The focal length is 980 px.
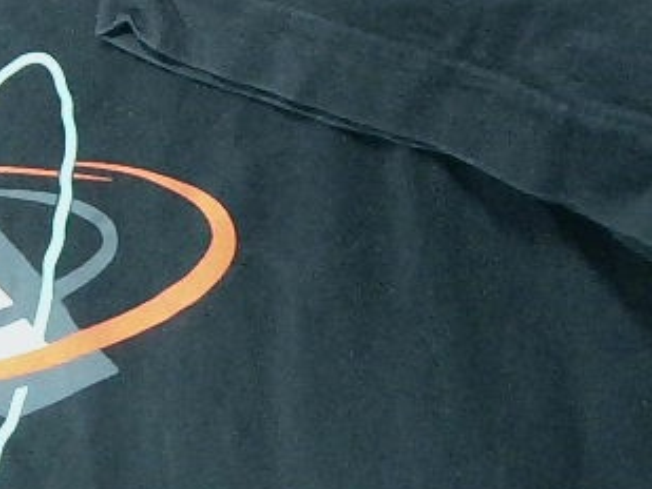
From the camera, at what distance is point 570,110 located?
22.1 cm

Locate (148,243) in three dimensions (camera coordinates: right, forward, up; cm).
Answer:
(-5.3, 28.8, 0.0)

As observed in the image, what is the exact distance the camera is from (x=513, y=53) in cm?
23.2

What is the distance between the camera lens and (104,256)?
292 millimetres

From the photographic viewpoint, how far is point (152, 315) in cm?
28.6

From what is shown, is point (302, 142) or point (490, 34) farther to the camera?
point (302, 142)

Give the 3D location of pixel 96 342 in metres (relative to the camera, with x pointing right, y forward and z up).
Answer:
(-0.069, 0.292, -0.029)

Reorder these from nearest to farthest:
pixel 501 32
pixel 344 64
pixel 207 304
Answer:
pixel 501 32 < pixel 344 64 < pixel 207 304

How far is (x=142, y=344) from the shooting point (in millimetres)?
287

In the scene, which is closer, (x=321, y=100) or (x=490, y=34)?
(x=490, y=34)

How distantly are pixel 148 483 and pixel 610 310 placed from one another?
0.453 feet

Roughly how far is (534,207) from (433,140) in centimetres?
3.1

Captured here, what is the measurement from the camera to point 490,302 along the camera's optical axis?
0.838 feet

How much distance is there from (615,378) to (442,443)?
0.154 ft

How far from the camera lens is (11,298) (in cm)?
30.2

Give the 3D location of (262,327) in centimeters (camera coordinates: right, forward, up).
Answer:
(-1.8, 27.5, -2.3)

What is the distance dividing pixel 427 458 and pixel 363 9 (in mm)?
119

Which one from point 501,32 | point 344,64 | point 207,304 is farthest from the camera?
point 207,304

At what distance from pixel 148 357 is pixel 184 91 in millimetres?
79

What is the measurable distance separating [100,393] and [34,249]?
4.9cm

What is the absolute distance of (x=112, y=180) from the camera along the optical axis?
292mm

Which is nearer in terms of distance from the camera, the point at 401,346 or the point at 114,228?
the point at 401,346

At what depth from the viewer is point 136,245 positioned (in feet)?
0.95
